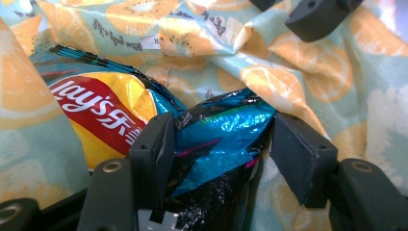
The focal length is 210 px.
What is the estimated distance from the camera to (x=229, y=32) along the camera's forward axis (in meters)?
0.112

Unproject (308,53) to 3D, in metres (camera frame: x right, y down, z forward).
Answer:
(0.054, -0.032, 0.107)

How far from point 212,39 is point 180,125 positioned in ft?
0.161

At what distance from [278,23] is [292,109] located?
0.048 m

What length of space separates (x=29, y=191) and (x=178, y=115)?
0.061 meters

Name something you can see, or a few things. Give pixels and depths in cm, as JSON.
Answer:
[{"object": "chip bag", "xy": [119, 120], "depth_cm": 10.3}]

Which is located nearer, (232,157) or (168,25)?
(232,157)

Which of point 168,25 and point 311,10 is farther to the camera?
point 168,25

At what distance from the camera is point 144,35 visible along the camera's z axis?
122 millimetres

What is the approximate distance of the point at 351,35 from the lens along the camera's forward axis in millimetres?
101

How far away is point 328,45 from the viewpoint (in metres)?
0.106

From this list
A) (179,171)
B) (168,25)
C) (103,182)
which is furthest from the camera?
(168,25)

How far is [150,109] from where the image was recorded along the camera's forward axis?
102mm

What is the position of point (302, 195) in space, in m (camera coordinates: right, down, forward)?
(0.034, 0.027, 0.071)

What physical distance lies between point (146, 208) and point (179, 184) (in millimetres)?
16

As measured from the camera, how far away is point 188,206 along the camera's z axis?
7.8cm

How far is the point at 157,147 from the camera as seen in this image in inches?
2.80

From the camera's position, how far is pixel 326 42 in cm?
10.6
